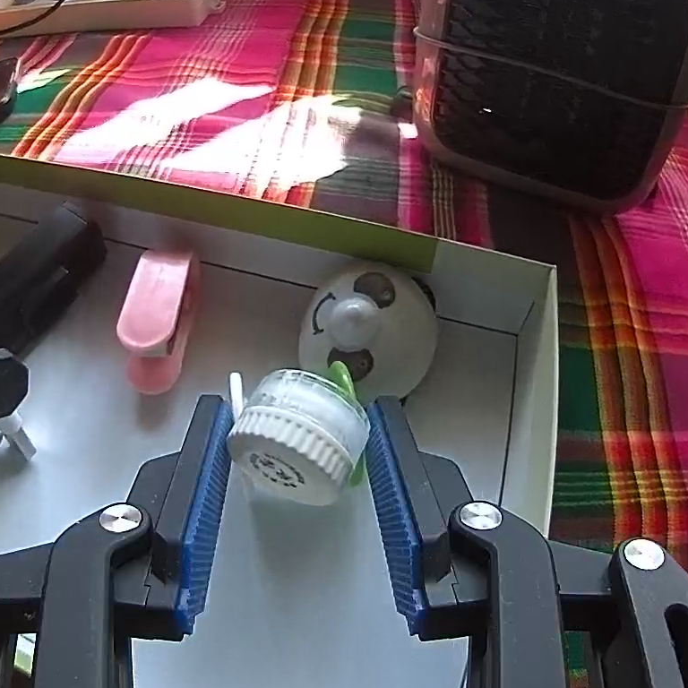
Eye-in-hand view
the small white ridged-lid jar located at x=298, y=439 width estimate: 25 mm.
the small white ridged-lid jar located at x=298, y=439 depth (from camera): 101 mm.
